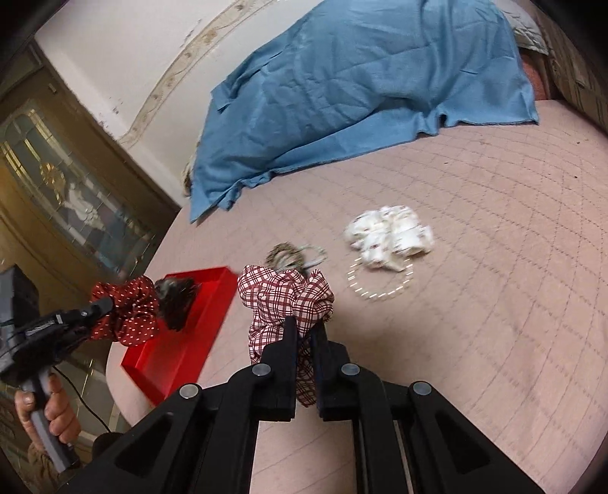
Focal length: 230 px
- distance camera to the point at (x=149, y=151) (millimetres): 1042
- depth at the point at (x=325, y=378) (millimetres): 73
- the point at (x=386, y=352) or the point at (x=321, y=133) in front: point at (x=386, y=352)
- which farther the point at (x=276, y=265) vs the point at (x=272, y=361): point at (x=276, y=265)
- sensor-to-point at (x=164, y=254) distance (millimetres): 705
